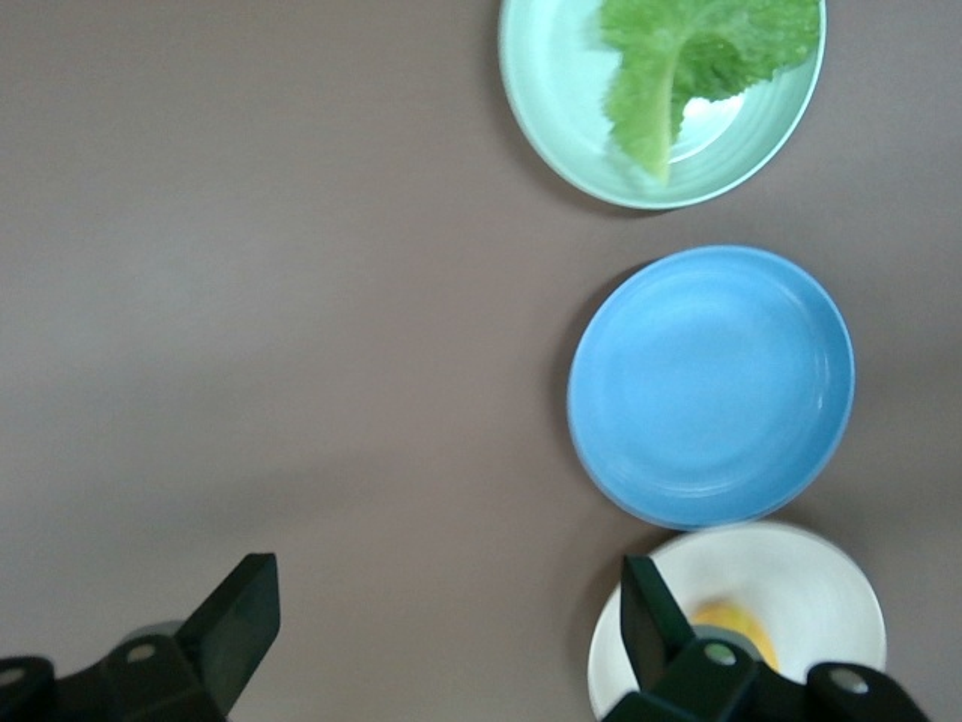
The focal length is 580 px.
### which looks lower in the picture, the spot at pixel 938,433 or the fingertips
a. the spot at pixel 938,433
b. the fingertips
b

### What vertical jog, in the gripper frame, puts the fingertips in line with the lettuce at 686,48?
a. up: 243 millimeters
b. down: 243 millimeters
a

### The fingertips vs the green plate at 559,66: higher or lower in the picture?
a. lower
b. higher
a

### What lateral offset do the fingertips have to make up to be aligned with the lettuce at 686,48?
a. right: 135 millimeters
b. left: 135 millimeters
a

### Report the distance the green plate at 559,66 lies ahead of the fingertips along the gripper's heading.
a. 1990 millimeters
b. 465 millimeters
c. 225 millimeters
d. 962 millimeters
c

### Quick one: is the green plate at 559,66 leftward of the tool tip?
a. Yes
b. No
b

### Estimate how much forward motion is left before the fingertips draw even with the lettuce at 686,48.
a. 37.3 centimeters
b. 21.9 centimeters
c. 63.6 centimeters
b

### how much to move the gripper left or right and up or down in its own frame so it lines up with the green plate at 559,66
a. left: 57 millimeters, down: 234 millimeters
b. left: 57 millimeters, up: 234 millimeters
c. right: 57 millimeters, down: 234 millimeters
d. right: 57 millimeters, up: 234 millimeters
d

